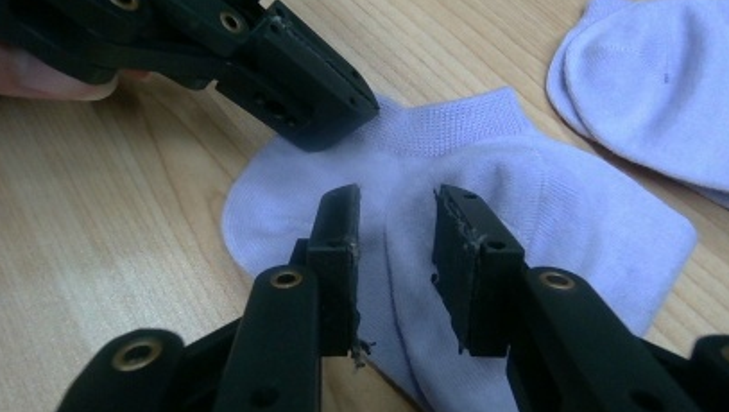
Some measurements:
Less than 21 centimeters between the lens and the point at (654, 335)? Yes or no?
Yes.

Which sits further from the lens, the point at (131, 165) or the point at (117, 45)?
The point at (131, 165).

how far is it the point at (106, 190) to the point at (162, 103)
Use cm.
Around 3.5 centimeters.

Which has the lower depth value, the point at (382, 104) or the point at (600, 260)?
The point at (600, 260).

What's the depth of the point at (162, 103) in this frame? Use cm.
Around 13.0 centimeters.

Guess how far the point at (106, 190) is from the lens. Use cm.
Around 11.5 centimeters.

